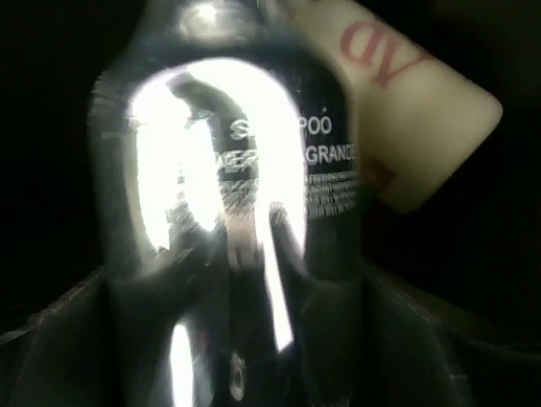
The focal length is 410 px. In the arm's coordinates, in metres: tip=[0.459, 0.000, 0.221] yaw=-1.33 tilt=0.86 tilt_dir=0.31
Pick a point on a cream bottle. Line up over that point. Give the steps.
Cream bottle: at (414, 123)
Where the gripper would land: (235, 265)
Gap right in the picture ~ 0.085 m
Gap up in the picture ~ 0.061 m
Picture right, in the arm's axes = (cos(yaw), sin(yaw)) = (cos(-1.33), sin(-1.33)) = (0.238, -0.971)
Picture up, in the arm's axes = (-sin(yaw), cos(yaw)) = (0.971, 0.238)
Move = gap right * picture right + gap up * picture up = 0.085 * (0.238, -0.971) + 0.061 * (0.971, 0.238) = (0.079, -0.068) m
New position = tip + move = (0.459, 0.000) + (0.079, -0.068) = (0.538, -0.068) m
Distance to move = sqrt(0.079**2 + (-0.068)**2) = 0.104 m
Already lined up (within 0.02 m)? 0.104 >= 0.02, so no
